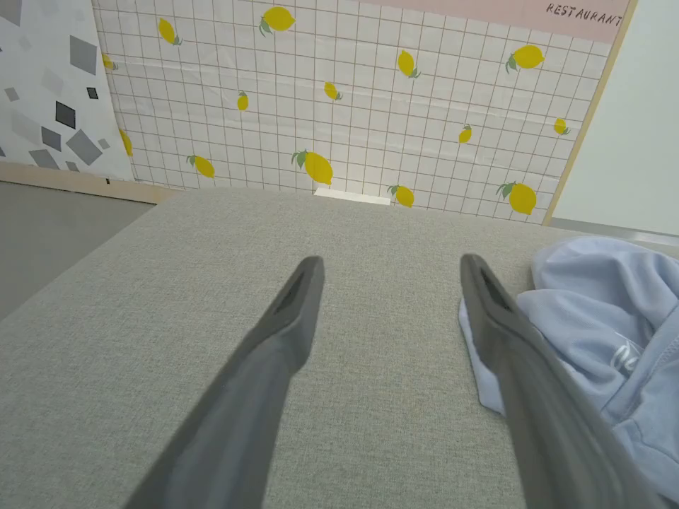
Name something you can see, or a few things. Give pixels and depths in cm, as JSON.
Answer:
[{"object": "garment", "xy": [669, 353], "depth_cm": 18.7}]

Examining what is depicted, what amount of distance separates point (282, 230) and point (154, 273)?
133mm

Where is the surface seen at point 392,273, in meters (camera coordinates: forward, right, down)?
(0.335, 0.053, 0.018)

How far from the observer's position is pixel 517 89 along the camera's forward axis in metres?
0.78

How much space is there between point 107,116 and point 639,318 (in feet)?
4.06

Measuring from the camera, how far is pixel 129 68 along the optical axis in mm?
917

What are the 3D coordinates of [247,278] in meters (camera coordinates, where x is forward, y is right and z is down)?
(0.329, -0.084, 0.021)

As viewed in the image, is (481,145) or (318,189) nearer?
(481,145)

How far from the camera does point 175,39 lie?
2.805 ft

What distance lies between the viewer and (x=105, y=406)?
0.23m

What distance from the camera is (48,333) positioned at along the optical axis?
282 millimetres

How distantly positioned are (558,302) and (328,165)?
81.2 centimetres

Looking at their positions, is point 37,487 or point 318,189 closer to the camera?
point 37,487

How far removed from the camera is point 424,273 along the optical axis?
0.34m

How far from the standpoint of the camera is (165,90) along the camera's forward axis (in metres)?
0.93

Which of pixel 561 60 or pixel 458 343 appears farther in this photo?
pixel 561 60

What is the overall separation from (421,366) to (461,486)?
0.08 metres

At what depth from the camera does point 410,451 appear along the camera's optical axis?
0.676 ft
